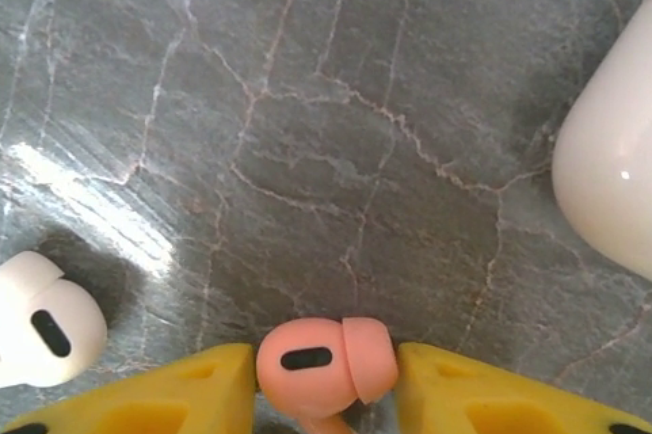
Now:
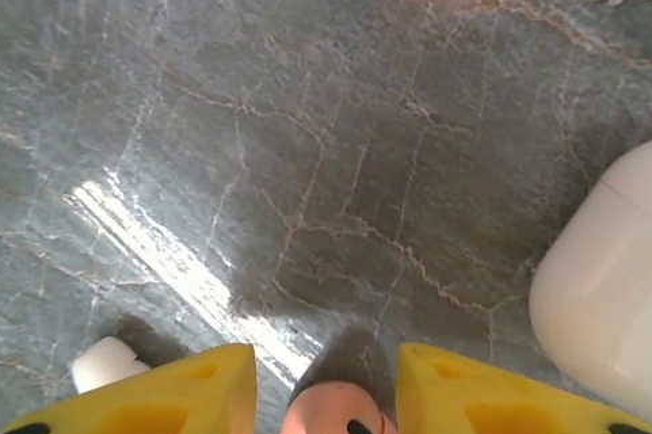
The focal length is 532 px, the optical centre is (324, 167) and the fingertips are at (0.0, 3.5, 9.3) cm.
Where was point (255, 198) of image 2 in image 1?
[206, 60]
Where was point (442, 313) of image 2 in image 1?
[441, 199]
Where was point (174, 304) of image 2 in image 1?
[109, 206]
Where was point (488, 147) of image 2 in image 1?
out of view
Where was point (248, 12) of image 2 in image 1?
out of view
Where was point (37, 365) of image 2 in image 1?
out of view
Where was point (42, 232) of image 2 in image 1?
out of view
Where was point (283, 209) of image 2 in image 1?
[243, 72]
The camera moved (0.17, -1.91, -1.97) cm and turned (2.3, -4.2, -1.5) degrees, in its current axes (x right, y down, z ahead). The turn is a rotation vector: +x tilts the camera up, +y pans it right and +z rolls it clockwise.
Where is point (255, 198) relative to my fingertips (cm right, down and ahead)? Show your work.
Same point in image 1: (206, 60)
Lens distortion: small
Without the rotation = (206, 60) rotated by (-2.3, 4.2, 1.5) degrees = (250, 81)
Shift in y = 81 − 198 = -117 px
Pixels from centre = 81 − 167 = -86 px
Depth = (focal length × move down − pixels from centre × move ahead) ÷ shift = (532 × (-1.91) − (-86) × (-1.97)) ÷ (-117) = (-1016.12 − 169.42) ÷ (-117) = -1185.54 ÷ (-117) = 10.1 cm
Right of the camera = (x − centre x) × depth ÷ focal length = (255 − 324) × 10.1 ÷ 532 = -1.3 cm
Down from the camera = (y − centre y) × depth ÷ focal length = (198 − 167) × 10.1 ÷ 532 = 0.6 cm
From the fingertips = (right, down, depth) − fingertips = (-1.3, 0.6, 10.1) − (0.0, 3.5, 9.3) = (-1.3, -2.9, 0.8) cm
Is that point where the fingertips would close? no
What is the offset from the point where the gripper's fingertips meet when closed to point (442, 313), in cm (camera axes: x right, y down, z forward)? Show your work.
Same point in image 1: (441, 199)
Lens distortion: small
Without the rotation = (441, 199) rotated by (-2.3, 4.2, 1.5) degrees = (482, 225)
Shift in y = 225 − 313 = -88 px
Pixels from centre = 225 − 167 = 58 px
Depth = (focal length × move down − pixels from centre × move ahead) ÷ shift = (532 × (-1.91) − 58 × (-1.97)) ÷ (-88) = (-1016.12 − (-114.26)) ÷ (-88) = -901.86 ÷ (-88) = 10.2 cm
Right of the camera = (x − centre x) × depth ÷ focal length = (442 − 324) × 10.2 ÷ 532 = 2.3 cm
Down from the camera = (y − centre y) × depth ÷ focal length = (313 − 167) × 10.2 ÷ 532 = 2.8 cm
From the fingertips = (right, down, depth) − fingertips = (2.3, 2.8, 10.2) − (0.0, 3.5, 9.3) = (2.3, -0.7, 0.9) cm
Is that point where the fingertips would close? maybe
